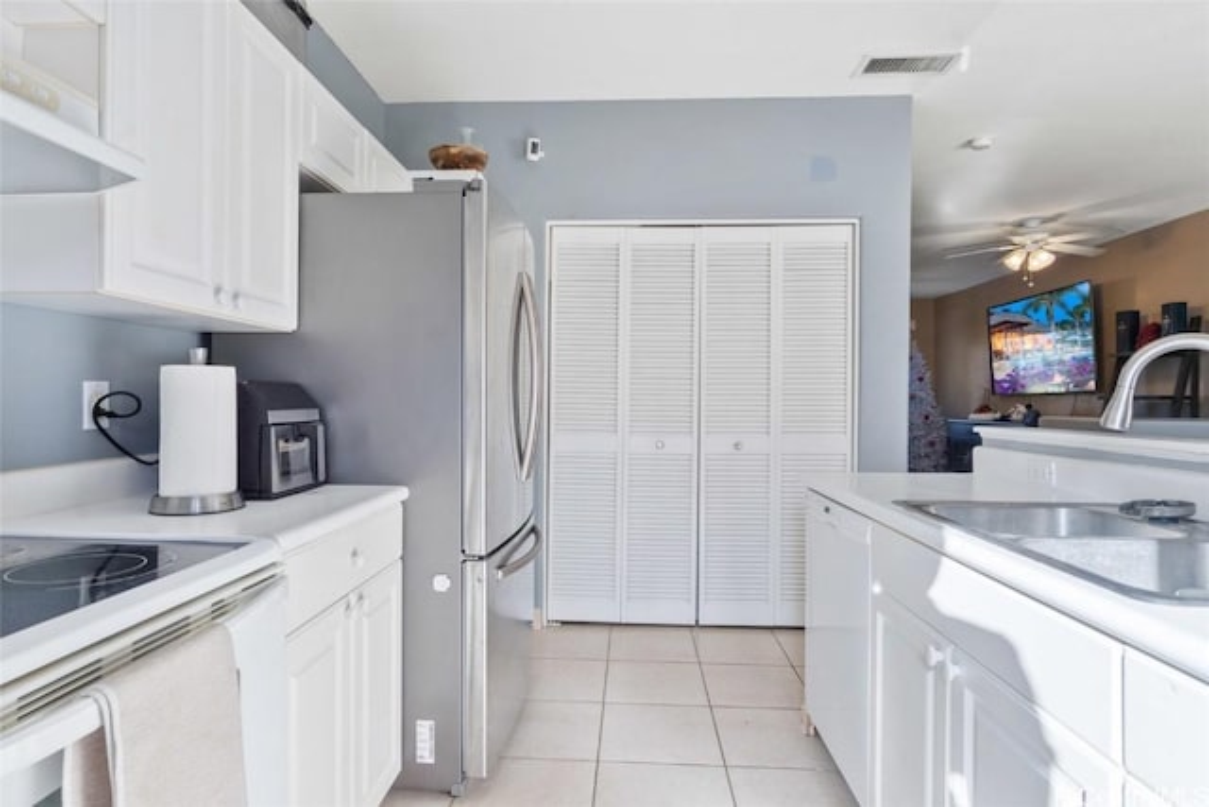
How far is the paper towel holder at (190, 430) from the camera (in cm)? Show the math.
Endpoints: (196, 362), (196, 515)
Actual size ~ 33.9 cm
Apparent size = 515 - 362 = 153 px
Focal length ~ 590 px
Depth = focal length * actual size / apparent size = 590 * 33.9 / 153 = 130.7 cm
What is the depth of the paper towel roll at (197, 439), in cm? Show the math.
Endpoints: (198, 364), (197, 496)
Actual size ~ 29.3 cm
Apparent size = sqrt((198 - 197)**2 + (496 - 364)**2) = 132 px
Depth = focal length * actual size / apparent size = 590 * 29.3 / 132 = 131.0 cm
